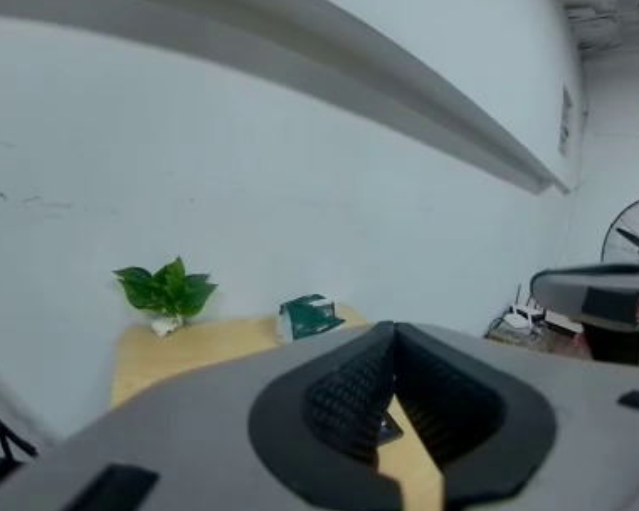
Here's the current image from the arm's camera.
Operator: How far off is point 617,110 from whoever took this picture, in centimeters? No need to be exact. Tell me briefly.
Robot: The z-distance from the camera to point 617,110 is 117 centimeters.
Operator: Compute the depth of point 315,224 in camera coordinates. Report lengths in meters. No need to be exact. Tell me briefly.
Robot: In this image, the depth of point 315,224 is roughly 0.73 meters.
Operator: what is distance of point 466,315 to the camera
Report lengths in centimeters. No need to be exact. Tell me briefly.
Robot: Looking through the camera, point 466,315 is about 136 centimeters away.
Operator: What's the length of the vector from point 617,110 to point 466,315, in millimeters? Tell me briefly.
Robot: Taking depth into account, point 617,110 and point 466,315 are 2858 millimeters apart.
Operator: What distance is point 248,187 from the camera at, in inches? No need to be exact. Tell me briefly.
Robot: From the lens, point 248,187 is about 24 inches away.
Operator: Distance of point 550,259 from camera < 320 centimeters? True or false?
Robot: true
